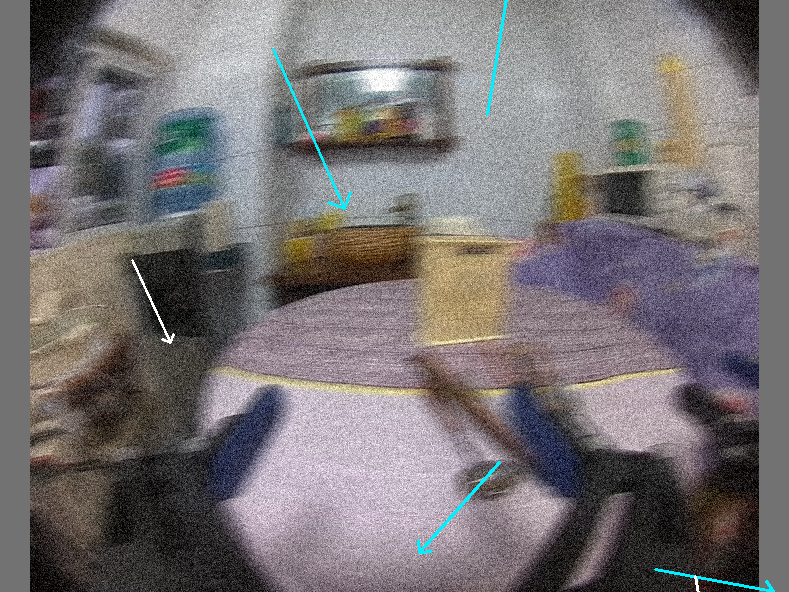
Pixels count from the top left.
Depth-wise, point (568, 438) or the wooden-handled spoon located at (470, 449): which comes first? point (568, 438)
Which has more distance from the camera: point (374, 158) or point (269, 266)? point (374, 158)
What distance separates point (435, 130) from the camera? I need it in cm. 118.2
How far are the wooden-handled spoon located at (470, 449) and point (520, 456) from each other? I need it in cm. 4.6
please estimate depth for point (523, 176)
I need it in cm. 128.2
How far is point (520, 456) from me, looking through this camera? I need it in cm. 20.0
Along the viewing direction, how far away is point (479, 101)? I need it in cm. 114.9
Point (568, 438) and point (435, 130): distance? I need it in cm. 144.6
